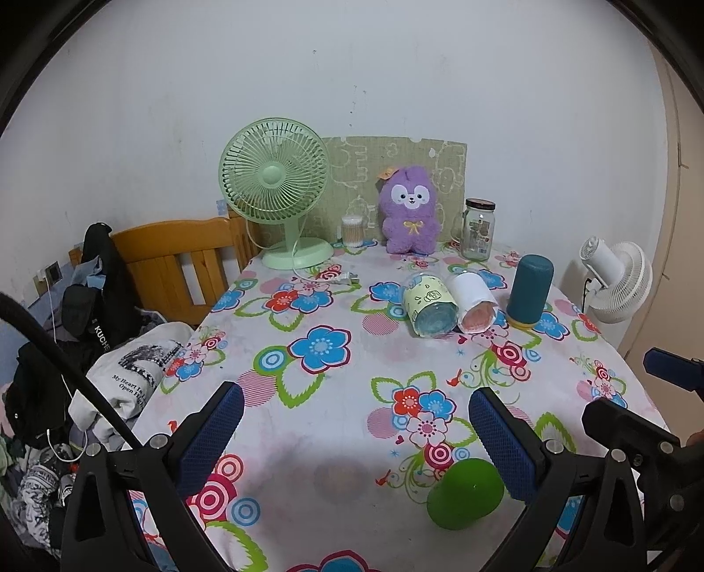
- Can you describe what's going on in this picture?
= A black gripper reaches over a table covered with a white, flower-patterned cloth. On it are a light green fan, a purple plush toy, a glass jar with a dark lid and several cups, some lying on their sides. Clothes are piled up on the left, and a white fan stands on the right.
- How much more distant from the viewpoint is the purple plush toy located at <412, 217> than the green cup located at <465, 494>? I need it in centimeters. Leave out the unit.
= 44.4
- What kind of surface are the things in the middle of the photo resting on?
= A table with a floral tablecloth
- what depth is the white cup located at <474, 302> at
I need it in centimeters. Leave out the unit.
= 33.5
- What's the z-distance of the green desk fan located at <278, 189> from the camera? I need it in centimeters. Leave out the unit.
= 45.3
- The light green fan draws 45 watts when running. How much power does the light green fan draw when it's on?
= 45 watts
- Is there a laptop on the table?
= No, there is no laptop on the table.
